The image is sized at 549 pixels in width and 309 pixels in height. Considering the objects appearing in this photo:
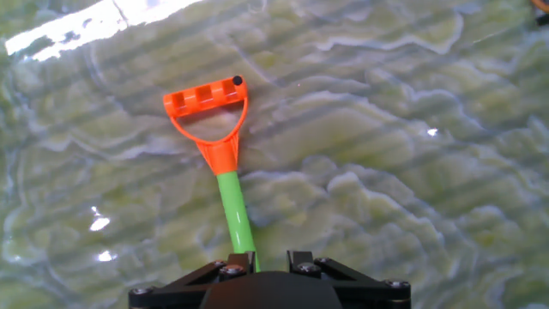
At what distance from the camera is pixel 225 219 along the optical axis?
0.38m

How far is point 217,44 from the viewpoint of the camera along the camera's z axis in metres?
0.38

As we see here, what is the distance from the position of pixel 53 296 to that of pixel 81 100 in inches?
7.62

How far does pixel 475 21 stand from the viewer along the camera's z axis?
371 millimetres

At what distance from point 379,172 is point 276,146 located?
10.3cm

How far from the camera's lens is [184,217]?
0.38 metres

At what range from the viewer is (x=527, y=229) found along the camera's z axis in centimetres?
37.1

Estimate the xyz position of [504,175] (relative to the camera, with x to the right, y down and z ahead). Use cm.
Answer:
(21.7, 2.3, 37.2)

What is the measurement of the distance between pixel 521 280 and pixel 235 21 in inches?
14.57

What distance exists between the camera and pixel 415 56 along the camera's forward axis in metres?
0.37

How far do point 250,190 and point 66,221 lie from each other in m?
0.18

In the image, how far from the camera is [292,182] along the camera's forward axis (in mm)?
376

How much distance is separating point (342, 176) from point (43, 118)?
297mm

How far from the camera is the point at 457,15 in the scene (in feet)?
1.22

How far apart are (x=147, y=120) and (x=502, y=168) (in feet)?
1.13

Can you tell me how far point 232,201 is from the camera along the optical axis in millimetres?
356

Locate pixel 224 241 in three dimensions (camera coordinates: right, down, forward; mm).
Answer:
(-52, 88, 378)

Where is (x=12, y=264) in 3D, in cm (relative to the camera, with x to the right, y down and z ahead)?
(-26.1, 11.2, 38.2)
